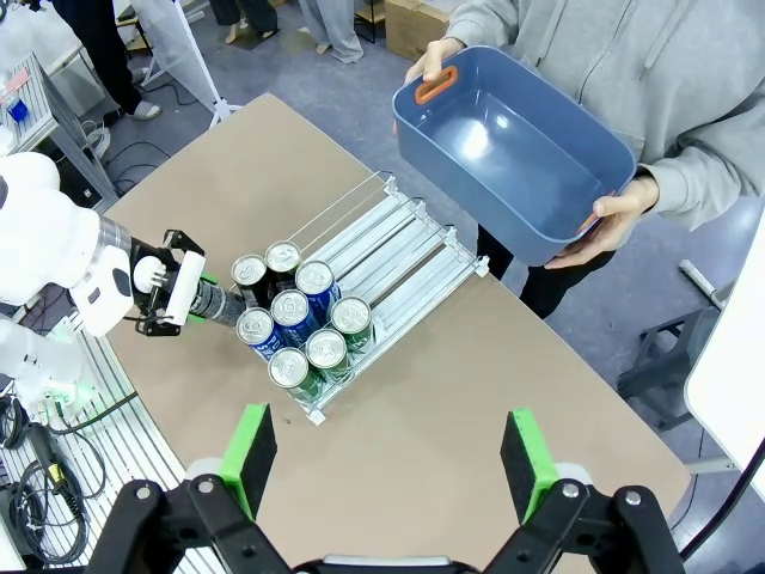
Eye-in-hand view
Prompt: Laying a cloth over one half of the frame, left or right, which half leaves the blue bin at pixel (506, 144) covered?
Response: Right

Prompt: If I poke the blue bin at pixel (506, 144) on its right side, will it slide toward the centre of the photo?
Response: Yes

